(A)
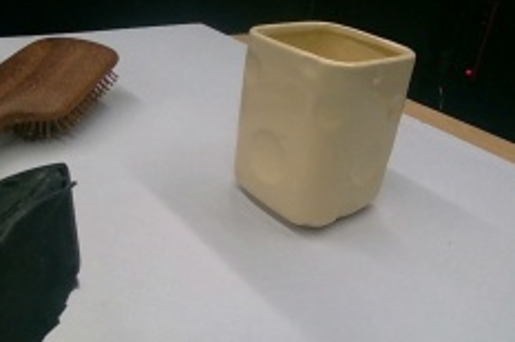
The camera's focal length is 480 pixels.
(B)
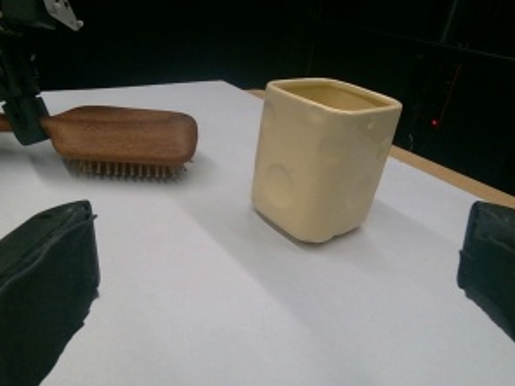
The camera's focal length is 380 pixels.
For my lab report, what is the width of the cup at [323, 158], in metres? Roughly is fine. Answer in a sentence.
The cup at [323, 158] measures 0.09 meters across.
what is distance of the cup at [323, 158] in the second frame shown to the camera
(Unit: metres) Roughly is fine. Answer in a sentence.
The depth of the cup at [323, 158] in the second frame shown is 0.25 meters.
